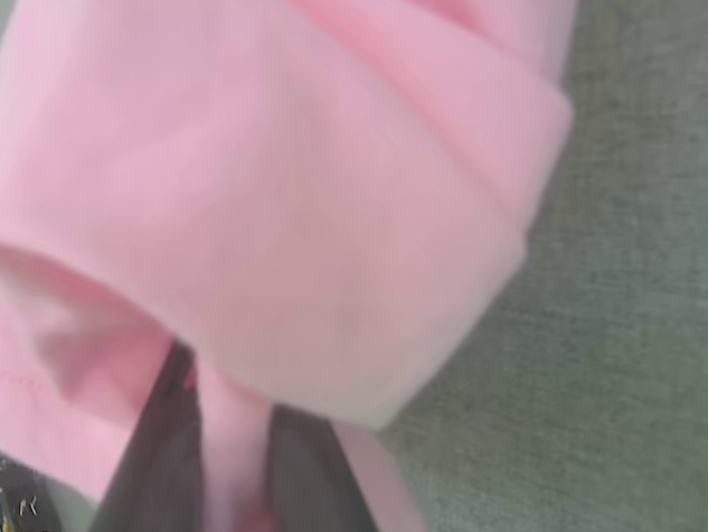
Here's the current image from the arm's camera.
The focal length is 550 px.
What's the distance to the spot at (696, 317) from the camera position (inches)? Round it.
Approx. 4 in
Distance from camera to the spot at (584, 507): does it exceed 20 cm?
No
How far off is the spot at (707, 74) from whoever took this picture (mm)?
Approx. 108 mm
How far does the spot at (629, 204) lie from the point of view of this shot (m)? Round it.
Approx. 0.12 m
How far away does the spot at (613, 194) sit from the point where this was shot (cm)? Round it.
Approx. 12 cm
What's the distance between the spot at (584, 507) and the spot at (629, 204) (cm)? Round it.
Approx. 6 cm
